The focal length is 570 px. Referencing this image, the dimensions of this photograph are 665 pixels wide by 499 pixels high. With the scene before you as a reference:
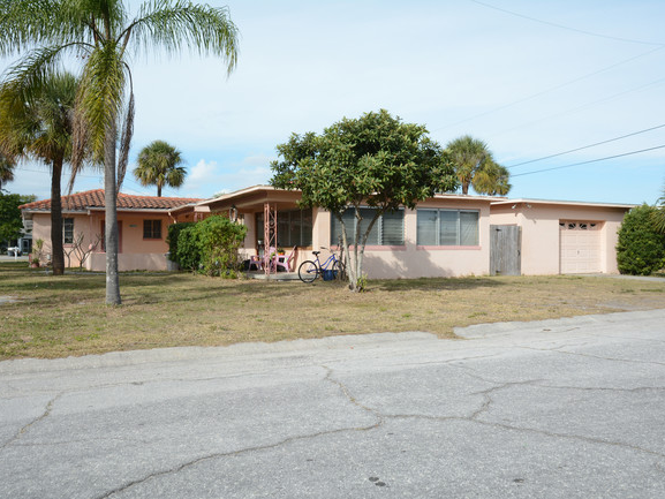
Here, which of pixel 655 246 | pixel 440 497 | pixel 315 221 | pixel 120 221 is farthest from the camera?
pixel 120 221

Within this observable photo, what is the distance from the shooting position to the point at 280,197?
18.1 metres

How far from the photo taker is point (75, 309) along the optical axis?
34.9ft

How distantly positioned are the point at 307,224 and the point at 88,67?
387 inches

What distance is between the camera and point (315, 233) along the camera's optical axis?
1833 centimetres

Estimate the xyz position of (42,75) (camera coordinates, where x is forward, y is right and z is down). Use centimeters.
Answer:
(1109, -561, -337)

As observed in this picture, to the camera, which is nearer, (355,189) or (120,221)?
(355,189)

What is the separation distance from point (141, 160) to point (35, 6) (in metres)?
29.6

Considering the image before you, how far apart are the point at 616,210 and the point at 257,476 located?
80.1 ft

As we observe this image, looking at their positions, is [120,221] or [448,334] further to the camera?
[120,221]

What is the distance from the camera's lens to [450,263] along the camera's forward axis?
2079cm

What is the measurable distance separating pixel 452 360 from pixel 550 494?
12.2 ft

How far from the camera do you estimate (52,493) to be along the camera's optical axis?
3.19 m

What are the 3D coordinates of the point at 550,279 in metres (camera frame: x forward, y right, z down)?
(20.01, 7.61, 1.05)

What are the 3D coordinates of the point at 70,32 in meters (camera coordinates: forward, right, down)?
(10.89, -4.97, -4.11)

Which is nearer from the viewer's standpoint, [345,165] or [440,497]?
[440,497]

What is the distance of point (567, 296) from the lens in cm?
1388

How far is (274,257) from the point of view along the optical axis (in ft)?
63.5

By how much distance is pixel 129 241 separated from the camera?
27.6 m

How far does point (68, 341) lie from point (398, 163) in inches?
310

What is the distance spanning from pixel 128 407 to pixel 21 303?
8.10 meters

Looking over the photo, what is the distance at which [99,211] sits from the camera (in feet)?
85.3

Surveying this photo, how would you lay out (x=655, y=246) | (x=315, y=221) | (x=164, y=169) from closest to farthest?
(x=315, y=221) → (x=655, y=246) → (x=164, y=169)
